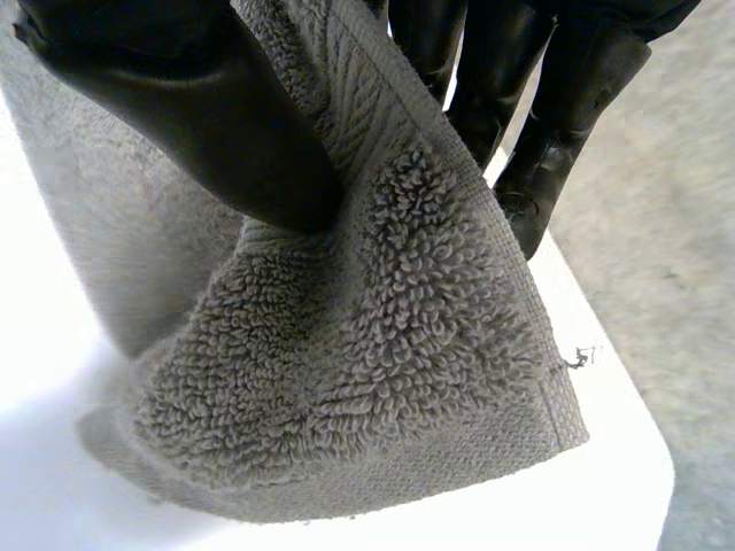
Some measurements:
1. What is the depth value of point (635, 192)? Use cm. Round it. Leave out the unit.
57
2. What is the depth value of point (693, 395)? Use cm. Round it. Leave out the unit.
58
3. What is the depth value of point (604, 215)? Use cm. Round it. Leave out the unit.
60
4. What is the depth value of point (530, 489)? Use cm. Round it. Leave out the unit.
44
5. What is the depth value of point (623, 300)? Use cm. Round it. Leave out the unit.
61
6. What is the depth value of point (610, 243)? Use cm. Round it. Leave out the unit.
60
